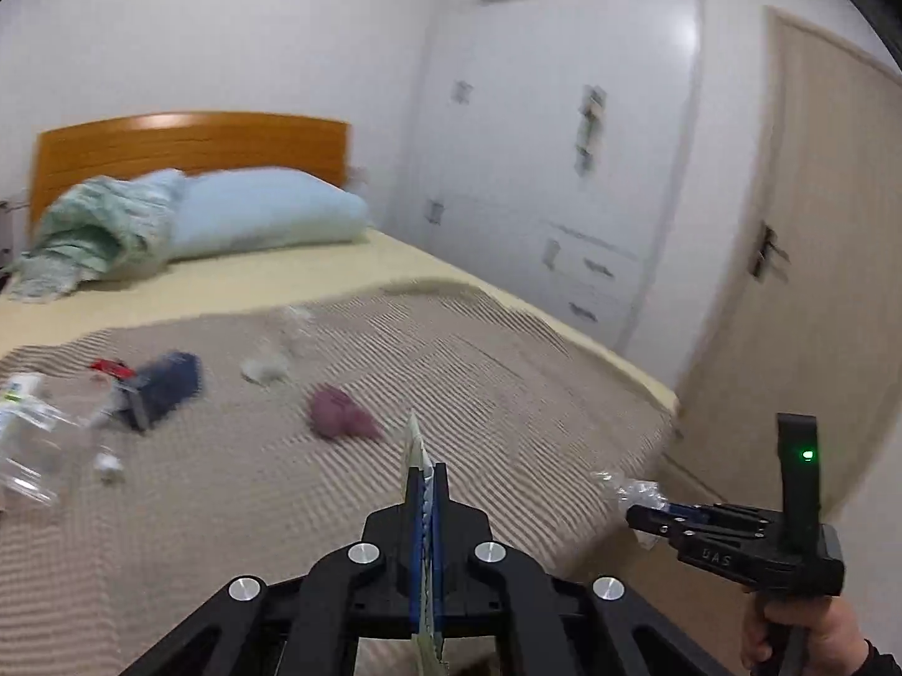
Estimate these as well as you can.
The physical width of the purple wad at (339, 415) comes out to 9 centimeters.
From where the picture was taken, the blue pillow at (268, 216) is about 119 centimeters away.
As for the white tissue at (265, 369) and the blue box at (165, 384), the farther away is the white tissue.
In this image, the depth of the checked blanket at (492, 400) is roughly 68 centimeters.
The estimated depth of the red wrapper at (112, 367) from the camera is 47 centimeters.
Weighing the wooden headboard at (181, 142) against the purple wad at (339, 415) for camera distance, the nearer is the purple wad.
